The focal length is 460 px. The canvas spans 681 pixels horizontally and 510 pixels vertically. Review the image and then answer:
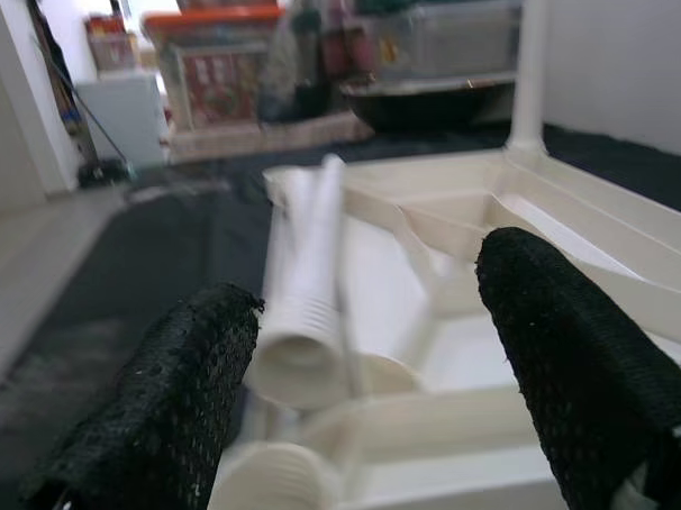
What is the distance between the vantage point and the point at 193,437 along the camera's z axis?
0.07m

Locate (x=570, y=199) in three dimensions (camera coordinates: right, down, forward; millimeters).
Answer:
(222, -54, 440)

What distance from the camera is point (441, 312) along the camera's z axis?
30.1cm

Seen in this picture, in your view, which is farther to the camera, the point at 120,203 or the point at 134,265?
the point at 120,203

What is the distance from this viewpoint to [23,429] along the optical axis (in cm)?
25.3

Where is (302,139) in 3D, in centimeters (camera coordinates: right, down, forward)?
(-9.4, -28.9, 115.6)

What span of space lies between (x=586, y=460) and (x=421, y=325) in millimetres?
225

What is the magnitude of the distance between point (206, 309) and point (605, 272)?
28.5cm

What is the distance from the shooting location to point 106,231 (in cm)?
53.2

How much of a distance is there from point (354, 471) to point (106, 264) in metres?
0.36

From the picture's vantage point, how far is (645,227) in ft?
1.26

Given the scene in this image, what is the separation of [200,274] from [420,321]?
8.36 inches

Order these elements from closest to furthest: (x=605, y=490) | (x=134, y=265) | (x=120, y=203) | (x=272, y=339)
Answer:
(x=605, y=490) → (x=272, y=339) → (x=134, y=265) → (x=120, y=203)

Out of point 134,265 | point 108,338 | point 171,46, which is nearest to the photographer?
point 108,338

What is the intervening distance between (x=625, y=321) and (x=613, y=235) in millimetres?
356

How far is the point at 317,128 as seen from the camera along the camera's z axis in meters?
1.15

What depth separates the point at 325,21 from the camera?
111.5cm

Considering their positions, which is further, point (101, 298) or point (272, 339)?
point (101, 298)

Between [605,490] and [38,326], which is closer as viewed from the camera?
[605,490]

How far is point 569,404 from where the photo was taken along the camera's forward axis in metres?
0.07

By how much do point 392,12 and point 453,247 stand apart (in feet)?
2.08

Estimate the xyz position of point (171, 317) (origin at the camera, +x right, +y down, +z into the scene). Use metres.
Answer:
(-0.029, 0.011, 0.079)

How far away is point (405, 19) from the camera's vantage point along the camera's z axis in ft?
2.71
